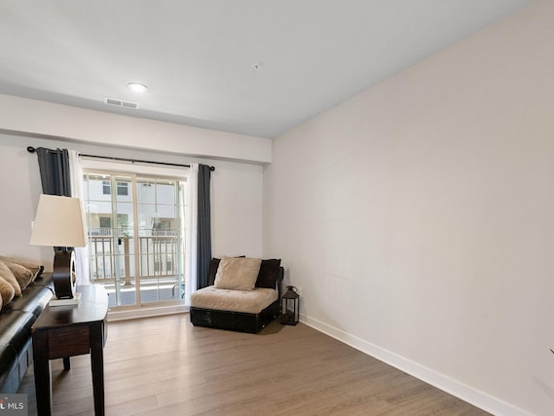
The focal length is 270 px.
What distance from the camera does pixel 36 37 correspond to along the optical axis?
80.2 inches

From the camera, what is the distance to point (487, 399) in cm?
196

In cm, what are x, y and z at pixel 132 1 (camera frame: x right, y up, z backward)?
(-91, 130, -170)

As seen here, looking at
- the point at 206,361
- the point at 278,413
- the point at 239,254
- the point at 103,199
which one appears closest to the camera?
the point at 278,413

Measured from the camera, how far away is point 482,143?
202cm

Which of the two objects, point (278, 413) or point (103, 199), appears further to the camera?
point (103, 199)

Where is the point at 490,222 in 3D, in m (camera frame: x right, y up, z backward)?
(1.51, -0.10, -1.97)

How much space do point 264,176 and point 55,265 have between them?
3292mm

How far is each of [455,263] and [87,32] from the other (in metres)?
3.28

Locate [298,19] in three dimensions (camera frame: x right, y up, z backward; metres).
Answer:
(0.15, 1.30, -1.89)

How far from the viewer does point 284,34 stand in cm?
204

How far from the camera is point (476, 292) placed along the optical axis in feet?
6.68

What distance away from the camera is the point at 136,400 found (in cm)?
201

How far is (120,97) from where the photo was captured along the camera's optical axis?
3038 millimetres

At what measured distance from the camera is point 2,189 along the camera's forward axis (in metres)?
3.12

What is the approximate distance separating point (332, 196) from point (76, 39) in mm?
2806

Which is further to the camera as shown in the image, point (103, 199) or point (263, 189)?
point (263, 189)

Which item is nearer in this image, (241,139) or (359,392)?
(359,392)

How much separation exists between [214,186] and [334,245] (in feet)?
7.14

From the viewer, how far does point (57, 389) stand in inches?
83.3

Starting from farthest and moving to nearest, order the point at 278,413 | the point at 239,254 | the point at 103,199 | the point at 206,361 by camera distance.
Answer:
the point at 239,254 > the point at 103,199 > the point at 206,361 > the point at 278,413

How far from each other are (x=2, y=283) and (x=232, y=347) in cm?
205

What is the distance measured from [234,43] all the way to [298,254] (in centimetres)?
275
